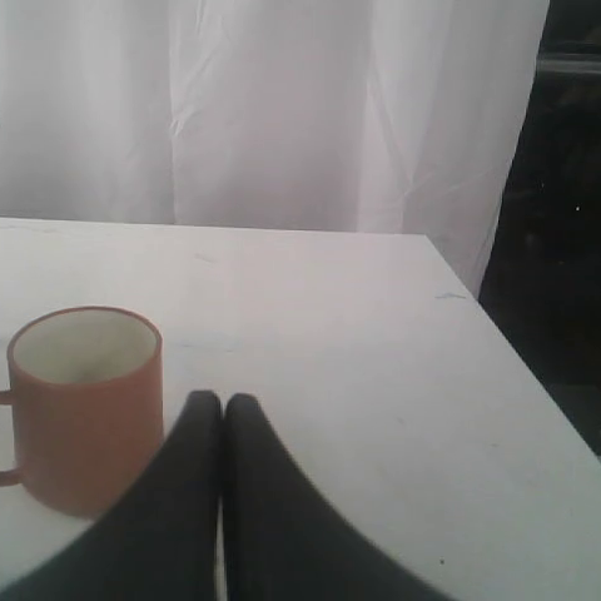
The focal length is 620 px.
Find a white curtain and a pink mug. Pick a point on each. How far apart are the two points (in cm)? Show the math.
White curtain: pixel (200, 113), depth ≈ 76.7 cm
Pink mug: pixel (84, 406), depth ≈ 30.7 cm
Offset in the image plane ≈ 26.9 cm
Depth offset = 76.7 - 30.7 = 46.0 cm
Total distance = sqrt(offset in the image plane^2 + depth offset^2) = sqrt(26.9^2 + 46.0^2) = 53.3 cm
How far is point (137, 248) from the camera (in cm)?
67.4
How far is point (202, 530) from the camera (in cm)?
7.3
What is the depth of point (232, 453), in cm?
9.4
